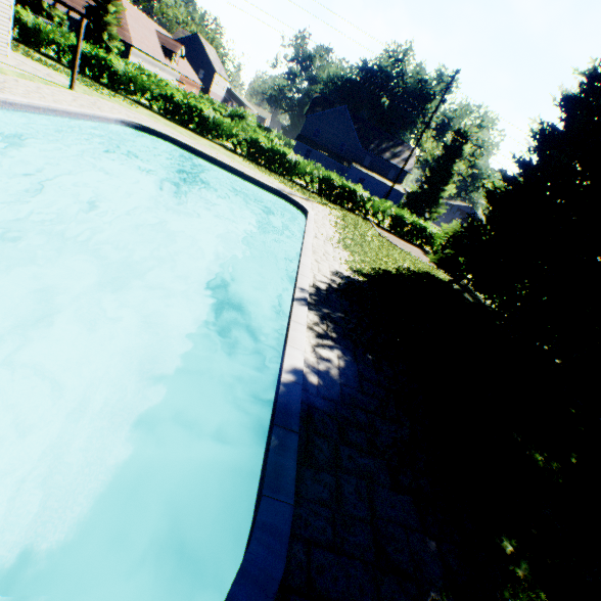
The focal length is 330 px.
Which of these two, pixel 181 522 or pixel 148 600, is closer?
pixel 148 600

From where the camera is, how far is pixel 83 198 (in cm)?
1284

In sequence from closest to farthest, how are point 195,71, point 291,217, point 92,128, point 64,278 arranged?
point 64,278, point 92,128, point 291,217, point 195,71

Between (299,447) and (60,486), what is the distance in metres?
3.14

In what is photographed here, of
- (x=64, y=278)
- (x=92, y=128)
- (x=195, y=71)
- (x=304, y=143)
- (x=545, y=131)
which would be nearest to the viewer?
(x=64, y=278)

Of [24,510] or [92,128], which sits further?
[92,128]

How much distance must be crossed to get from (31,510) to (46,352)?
2862 mm

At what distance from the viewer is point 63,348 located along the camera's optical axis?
614 centimetres

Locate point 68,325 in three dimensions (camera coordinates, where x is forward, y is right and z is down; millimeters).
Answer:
(6687, -4611, 496)

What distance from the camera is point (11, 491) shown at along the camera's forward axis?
13.0 ft

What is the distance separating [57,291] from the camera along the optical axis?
7.43m

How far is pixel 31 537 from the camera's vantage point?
12.1 ft

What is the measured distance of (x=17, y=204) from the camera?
33.2 feet

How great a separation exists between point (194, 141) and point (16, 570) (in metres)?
21.0

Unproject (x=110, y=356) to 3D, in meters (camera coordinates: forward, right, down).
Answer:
(6.46, -3.66, 1.07)

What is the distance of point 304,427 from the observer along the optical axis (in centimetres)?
388

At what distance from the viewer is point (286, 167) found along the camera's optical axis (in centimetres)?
2503

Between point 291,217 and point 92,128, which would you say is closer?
point 92,128

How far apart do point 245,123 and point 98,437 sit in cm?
4294

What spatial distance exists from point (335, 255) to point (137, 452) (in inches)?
339

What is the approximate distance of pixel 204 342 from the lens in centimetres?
817

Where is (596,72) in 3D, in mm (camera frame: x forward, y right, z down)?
(12067, 11284, -8709)

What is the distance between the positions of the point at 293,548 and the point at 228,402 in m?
4.30
